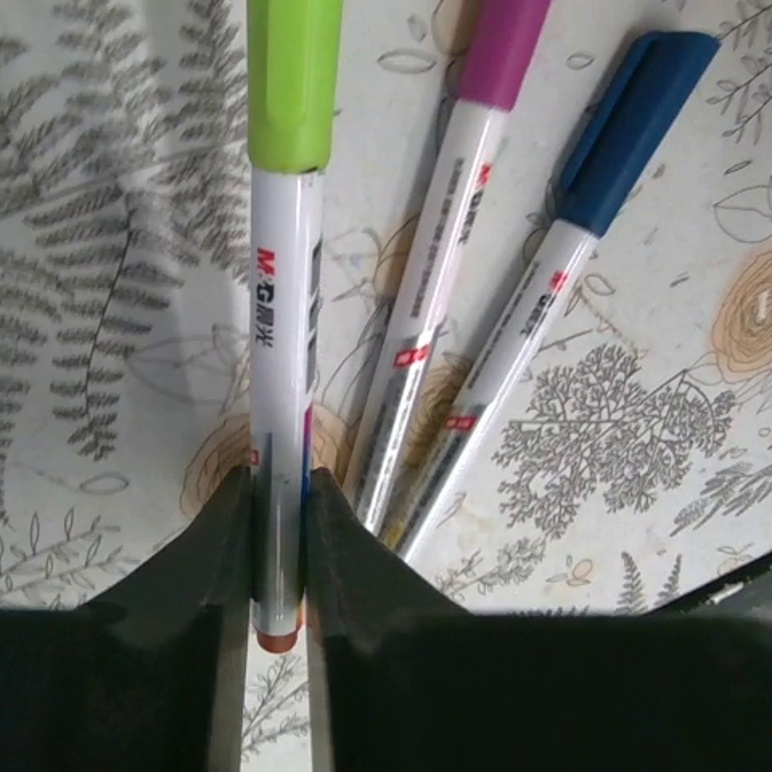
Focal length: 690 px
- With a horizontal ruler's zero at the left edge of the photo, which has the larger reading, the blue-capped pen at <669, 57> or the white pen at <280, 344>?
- The blue-capped pen.
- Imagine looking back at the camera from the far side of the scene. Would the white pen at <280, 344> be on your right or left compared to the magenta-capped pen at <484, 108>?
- Right.
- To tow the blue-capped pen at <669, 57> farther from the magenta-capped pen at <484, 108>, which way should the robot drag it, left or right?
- Right.
